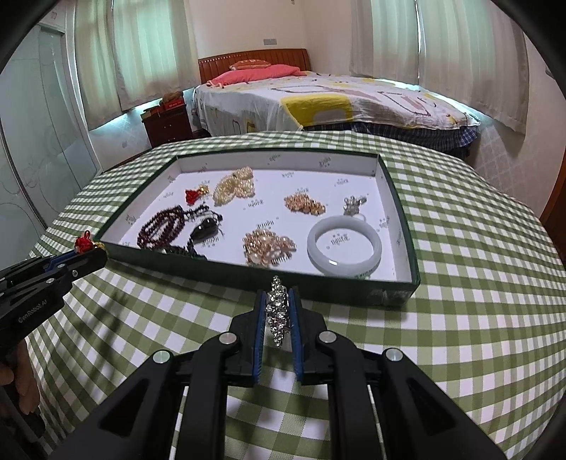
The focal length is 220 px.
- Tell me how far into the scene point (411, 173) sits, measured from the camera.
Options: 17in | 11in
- 11in
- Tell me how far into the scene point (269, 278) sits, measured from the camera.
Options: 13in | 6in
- 6in
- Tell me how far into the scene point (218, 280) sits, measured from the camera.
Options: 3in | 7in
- 7in
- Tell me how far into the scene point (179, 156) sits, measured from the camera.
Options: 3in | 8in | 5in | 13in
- 13in
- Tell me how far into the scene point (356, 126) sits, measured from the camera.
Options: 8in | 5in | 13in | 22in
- 22in
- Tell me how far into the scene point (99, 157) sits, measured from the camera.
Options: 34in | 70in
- 70in
